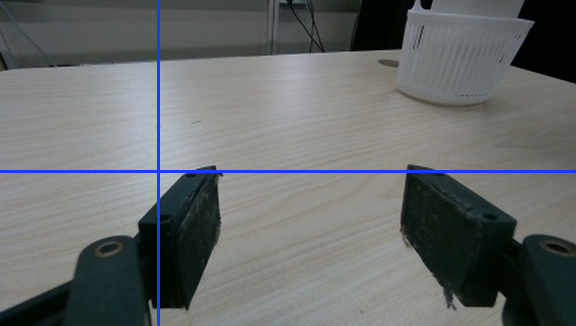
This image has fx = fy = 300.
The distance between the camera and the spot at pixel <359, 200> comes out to twenty centimetres.
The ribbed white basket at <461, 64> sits thirty-four centimetres from the camera.
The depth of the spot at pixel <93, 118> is twenty-six centimetres.
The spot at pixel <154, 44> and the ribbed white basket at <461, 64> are one hundred forty-one centimetres apart.
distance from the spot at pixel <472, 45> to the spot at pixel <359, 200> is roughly twenty-five centimetres
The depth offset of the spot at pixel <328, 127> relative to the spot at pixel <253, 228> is twelve centimetres.
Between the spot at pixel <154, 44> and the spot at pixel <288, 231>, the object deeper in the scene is the spot at pixel <154, 44>.
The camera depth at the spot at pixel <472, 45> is thirty-two centimetres.
